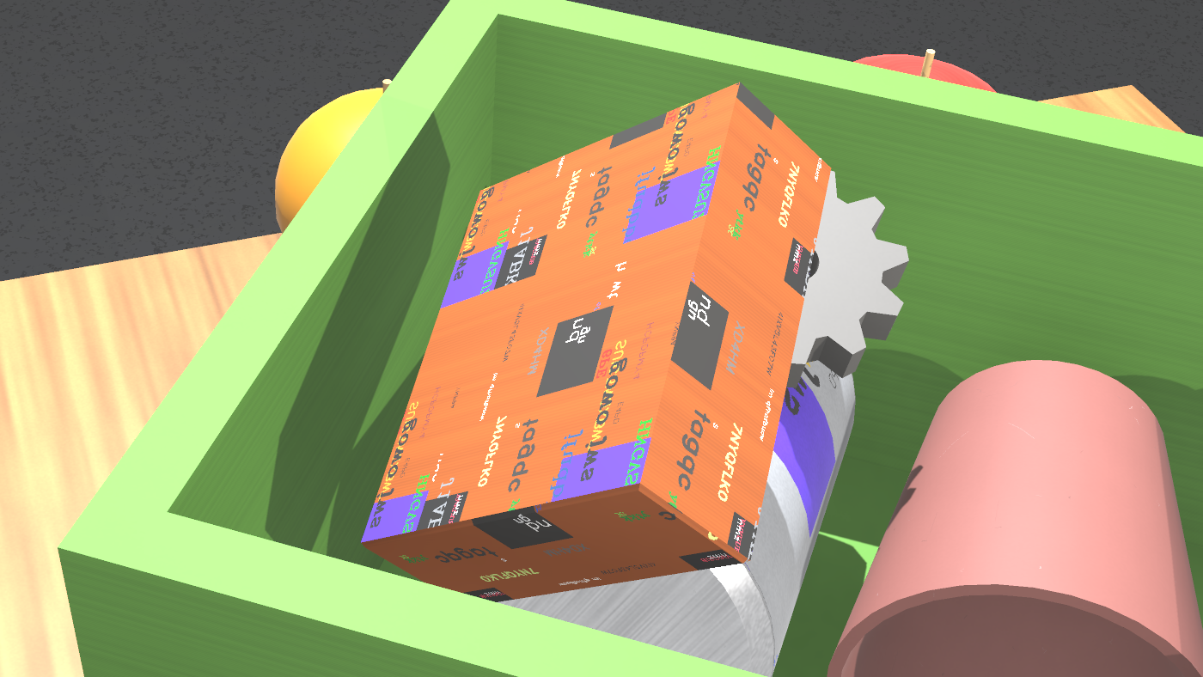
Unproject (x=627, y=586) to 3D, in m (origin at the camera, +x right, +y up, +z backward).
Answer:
(0.005, -0.049, -0.328)

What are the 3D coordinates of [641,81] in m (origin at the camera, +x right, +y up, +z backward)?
(0.010, 0.063, -0.403)

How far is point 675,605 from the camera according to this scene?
12.86 inches

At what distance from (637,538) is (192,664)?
78 millimetres

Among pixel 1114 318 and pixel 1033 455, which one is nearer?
pixel 1033 455

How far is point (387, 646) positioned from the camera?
0.849ft

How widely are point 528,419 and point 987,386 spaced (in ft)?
0.49

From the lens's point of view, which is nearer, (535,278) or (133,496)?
(133,496)

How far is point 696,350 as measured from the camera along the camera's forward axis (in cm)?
27.2

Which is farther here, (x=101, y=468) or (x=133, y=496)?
(x=101, y=468)

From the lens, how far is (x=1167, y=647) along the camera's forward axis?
32.5 cm

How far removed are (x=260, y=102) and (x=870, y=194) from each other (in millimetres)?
1777

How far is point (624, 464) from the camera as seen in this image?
26.1 cm

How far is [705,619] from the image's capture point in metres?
0.33

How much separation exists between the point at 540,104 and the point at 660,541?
0.17 metres

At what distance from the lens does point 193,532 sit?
27.1cm

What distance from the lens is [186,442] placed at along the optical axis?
0.29 metres
